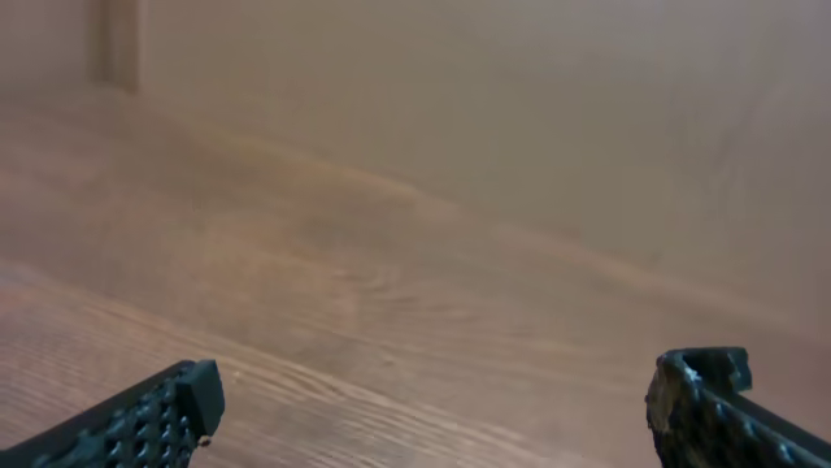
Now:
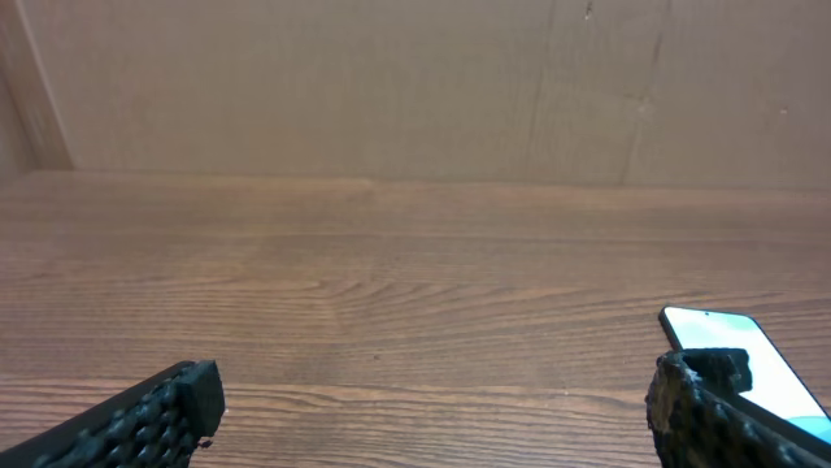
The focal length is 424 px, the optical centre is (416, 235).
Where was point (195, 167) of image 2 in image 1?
[253, 129]
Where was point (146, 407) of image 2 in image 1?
on the gripper
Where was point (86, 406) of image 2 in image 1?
[107, 329]
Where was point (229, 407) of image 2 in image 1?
[240, 372]
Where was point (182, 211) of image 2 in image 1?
[232, 167]
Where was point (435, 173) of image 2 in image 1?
[477, 201]
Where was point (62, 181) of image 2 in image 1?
[127, 106]
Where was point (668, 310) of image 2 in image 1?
hidden
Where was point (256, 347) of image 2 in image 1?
[276, 320]
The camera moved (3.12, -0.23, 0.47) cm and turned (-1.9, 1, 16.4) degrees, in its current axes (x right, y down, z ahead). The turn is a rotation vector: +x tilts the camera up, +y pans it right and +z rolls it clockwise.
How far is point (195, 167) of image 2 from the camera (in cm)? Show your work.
Match in image 1: (253, 129)
Lens distortion: small
Without the rotation = (253, 129) rotated by (1.9, -1, -16.4) degrees = (218, 166)
Shift in x = 218 - 195 = 23 px
Pixels from centre = 218 - 416 = -198 px
Depth = (focal length * move right - pixels from centre * move ahead) / shift = (424 * 3.12 - (-198) * 0.47) / 23 = (1322.88 - (-93.06)) / 23 = 1415.94 / 23 = 61.6 cm
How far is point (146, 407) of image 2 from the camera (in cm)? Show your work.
Match in image 1: it moves with the camera, so can't triangulate
Depth ~ 7.0 cm
